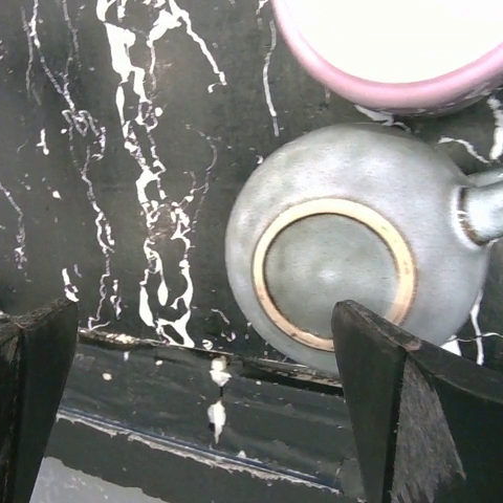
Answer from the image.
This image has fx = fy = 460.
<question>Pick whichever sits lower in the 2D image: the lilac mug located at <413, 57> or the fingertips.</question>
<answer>the fingertips</answer>
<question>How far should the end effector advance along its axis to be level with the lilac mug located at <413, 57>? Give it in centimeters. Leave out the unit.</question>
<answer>3.7</answer>
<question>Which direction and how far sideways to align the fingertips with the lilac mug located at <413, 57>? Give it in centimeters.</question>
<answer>right by 5.9</answer>
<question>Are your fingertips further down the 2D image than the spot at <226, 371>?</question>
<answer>no</answer>
